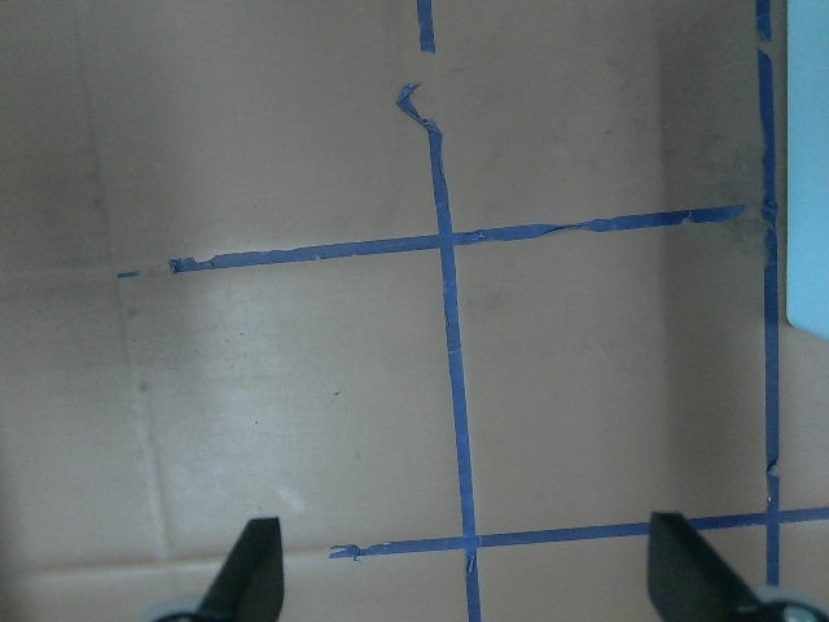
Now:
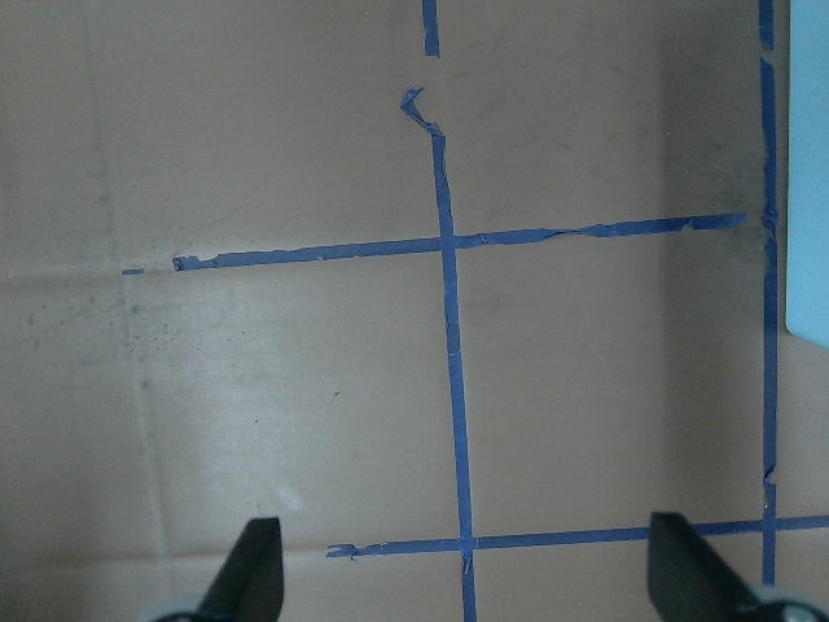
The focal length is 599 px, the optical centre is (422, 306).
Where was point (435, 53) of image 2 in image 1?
[431, 49]
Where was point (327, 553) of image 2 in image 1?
[329, 554]
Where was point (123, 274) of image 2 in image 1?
[120, 276]
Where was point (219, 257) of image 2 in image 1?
[216, 258]
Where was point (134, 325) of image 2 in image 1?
[131, 328]
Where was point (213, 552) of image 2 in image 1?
[214, 555]
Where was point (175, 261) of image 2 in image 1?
[172, 262]
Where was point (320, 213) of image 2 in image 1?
[317, 212]
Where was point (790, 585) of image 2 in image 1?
[793, 579]
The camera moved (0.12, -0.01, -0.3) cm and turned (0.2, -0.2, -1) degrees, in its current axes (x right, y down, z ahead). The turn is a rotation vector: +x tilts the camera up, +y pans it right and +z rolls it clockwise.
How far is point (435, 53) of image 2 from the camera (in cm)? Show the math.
Match in image 1: (431, 49)
Lens distortion: small
Without the rotation = (431, 49) rotated by (-0.2, 0.2, 1) degrees = (438, 52)
Disparity in x = 438 - 435 = 3 px, too small to triangulate
Estimated depth ~ 43.2 cm
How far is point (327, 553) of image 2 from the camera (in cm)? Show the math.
Match in image 1: (329, 554)
Lens distortion: small
Without the rotation = (329, 554) rotated by (-0.2, 0.2, 1) degrees = (327, 555)
Disparity in y = 555 - 553 = 2 px, too small to triangulate
Estimated depth ~ 48.8 cm
